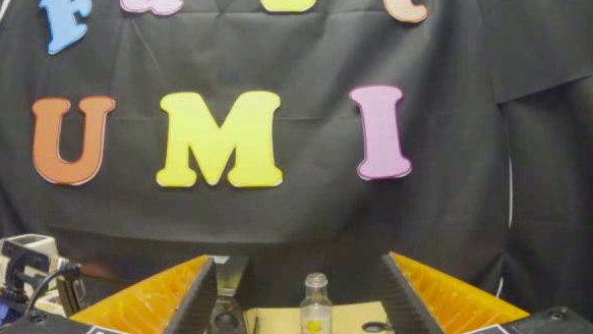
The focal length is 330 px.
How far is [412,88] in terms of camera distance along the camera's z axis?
0.953 meters

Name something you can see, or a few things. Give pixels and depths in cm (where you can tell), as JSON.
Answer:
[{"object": "oven", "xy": [231, 315], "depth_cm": 46.1}, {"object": "clear bottle", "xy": [314, 312]}]

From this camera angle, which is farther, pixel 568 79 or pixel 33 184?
pixel 33 184

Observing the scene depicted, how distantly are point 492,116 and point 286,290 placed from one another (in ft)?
2.940

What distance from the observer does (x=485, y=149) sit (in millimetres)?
928

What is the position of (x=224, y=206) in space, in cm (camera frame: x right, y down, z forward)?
(-19.9, 12.6, 88.7)

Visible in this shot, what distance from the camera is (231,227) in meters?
0.881

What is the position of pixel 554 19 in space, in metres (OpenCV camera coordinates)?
(0.748, -0.443, 0.619)

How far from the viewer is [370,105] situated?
3.118 ft

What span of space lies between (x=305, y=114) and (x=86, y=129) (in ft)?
2.202

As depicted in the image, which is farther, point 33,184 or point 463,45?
point 463,45

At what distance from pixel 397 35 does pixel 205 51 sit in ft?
2.102

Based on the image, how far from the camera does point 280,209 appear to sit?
90.3cm

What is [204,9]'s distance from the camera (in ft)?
3.075

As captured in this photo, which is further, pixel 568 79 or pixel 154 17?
pixel 154 17

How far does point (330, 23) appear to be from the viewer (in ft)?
3.237

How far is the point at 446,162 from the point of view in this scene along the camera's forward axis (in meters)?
0.952

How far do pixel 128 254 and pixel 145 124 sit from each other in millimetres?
432
